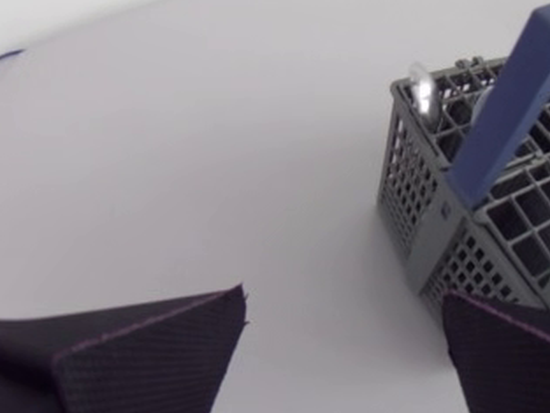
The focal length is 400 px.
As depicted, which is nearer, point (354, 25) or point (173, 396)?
point (173, 396)

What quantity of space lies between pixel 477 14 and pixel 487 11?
26mm

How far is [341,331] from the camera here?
0.25m

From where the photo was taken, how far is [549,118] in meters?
0.17

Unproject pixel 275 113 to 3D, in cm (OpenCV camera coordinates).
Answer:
(-0.1, -8.5, 35.8)

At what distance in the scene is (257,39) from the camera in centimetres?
42.4

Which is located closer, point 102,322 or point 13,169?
point 102,322

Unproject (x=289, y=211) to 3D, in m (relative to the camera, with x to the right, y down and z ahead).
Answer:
(0.011, 0.004, 0.303)

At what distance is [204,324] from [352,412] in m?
0.18

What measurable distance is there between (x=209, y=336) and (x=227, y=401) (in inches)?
6.76

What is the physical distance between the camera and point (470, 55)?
384mm

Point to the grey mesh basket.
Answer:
[547,188]

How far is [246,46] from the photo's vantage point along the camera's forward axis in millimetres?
418

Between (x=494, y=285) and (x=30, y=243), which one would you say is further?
(x=30, y=243)

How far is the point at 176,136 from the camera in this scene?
356 mm

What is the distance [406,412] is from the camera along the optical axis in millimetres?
217

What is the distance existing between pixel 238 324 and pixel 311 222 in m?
0.19

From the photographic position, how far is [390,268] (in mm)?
270
